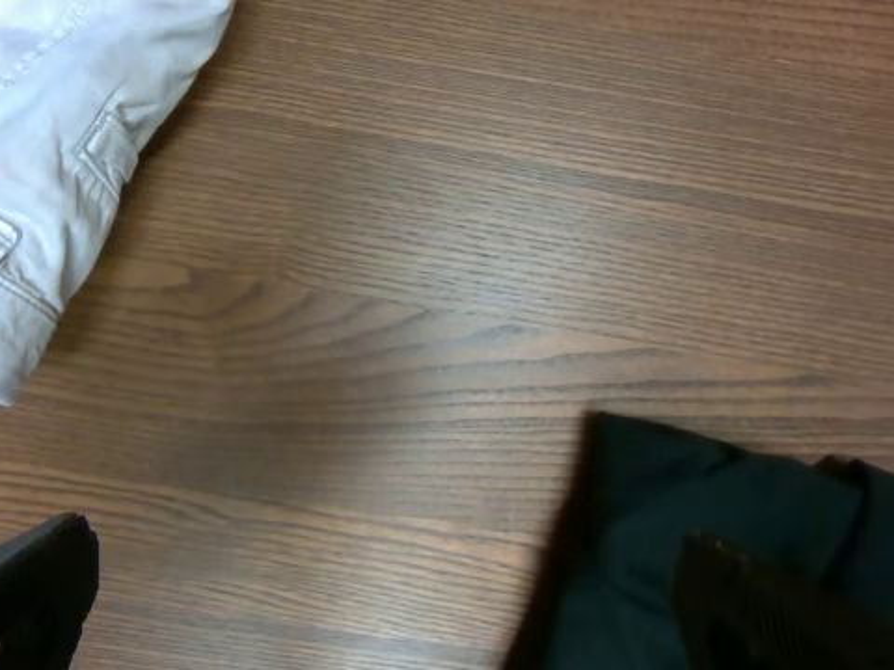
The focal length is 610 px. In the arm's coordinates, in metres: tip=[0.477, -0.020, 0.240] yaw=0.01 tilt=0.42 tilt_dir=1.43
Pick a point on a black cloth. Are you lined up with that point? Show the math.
Black cloth: at (868, 533)
Where the gripper would land: (358, 376)
Error right in the image ≈ 0.261 m
Error up in the image ≈ -0.074 m
Image right, in the arm's axes = (cos(yaw), sin(yaw)) = (cos(0.01), sin(0.01)) = (1.000, 0.010)
Image up, in the arm's axes = (-sin(yaw), cos(yaw)) = (-0.010, 1.000)
Move = error right × image right + error up × image up = 0.261 × (1.000, 0.010) + (-0.074) × (-0.010, 1.000) = (0.262, -0.071) m
Target = tip + move = (0.477, -0.020) + (0.262, -0.071) = (0.739, -0.091) m
Length of the move = √(0.262² + (-0.071)²) = 0.271 m
Lined up (within 0.02 m)? 0.271 ≥ 0.02, so no
